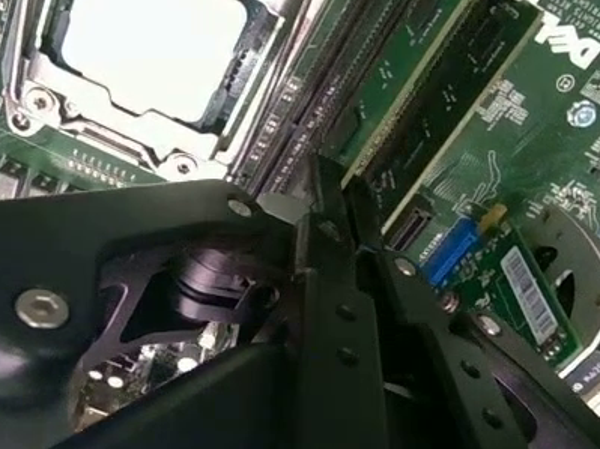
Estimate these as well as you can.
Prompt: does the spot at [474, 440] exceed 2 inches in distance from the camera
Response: Yep.

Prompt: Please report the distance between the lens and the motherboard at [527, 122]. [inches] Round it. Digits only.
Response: 7

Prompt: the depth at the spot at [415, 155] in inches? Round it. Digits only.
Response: 6

